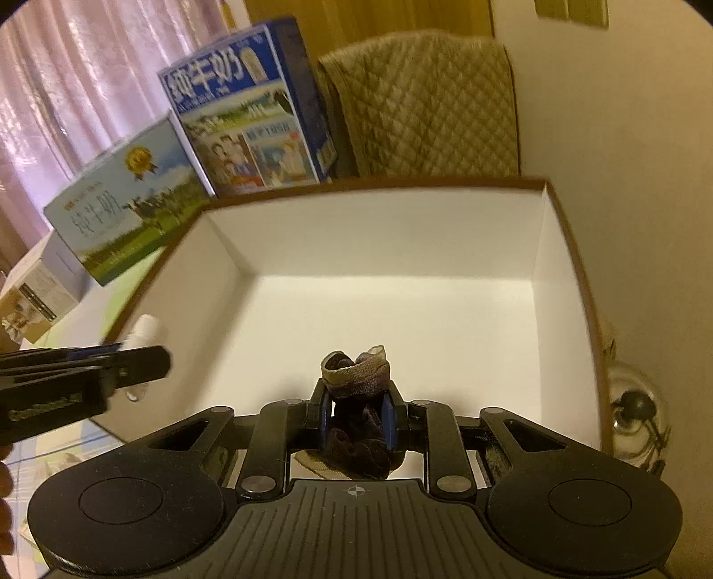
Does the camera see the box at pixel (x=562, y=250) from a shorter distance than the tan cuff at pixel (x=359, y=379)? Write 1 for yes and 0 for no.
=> 0
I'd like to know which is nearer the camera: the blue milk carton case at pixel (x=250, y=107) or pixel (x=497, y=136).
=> the blue milk carton case at pixel (x=250, y=107)
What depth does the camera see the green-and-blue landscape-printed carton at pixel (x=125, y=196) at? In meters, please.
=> 0.431 meters
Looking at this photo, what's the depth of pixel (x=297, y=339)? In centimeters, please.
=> 33.1 centimeters
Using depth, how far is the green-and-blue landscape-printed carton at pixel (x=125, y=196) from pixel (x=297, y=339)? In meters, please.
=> 0.397 meters
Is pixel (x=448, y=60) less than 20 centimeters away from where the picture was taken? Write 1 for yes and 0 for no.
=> 0
